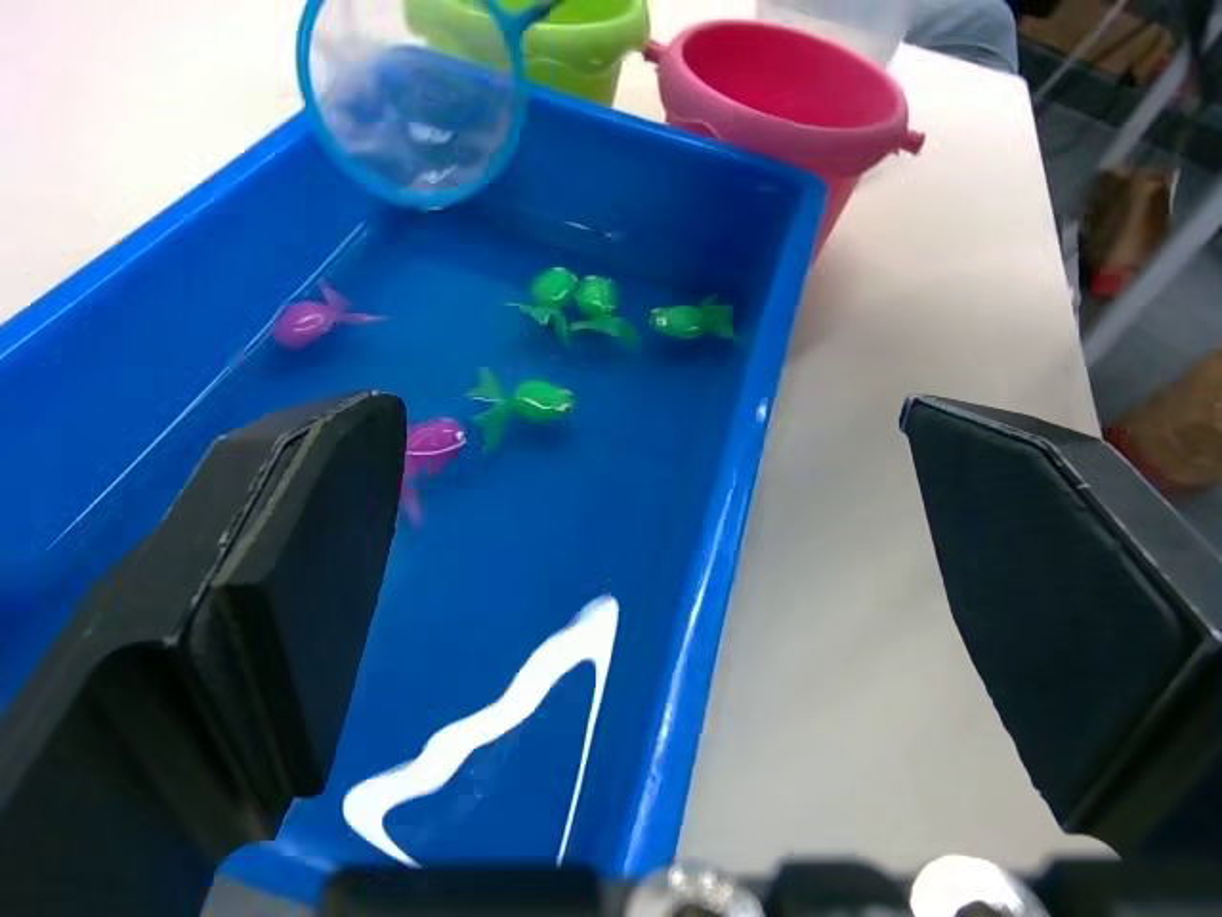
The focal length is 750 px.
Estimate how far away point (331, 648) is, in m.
0.070
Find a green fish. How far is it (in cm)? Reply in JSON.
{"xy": [701, 319], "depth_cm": 28.7}
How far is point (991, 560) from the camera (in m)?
0.078
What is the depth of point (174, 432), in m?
0.221
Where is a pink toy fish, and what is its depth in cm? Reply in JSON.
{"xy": [308, 319], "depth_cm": 25.0}
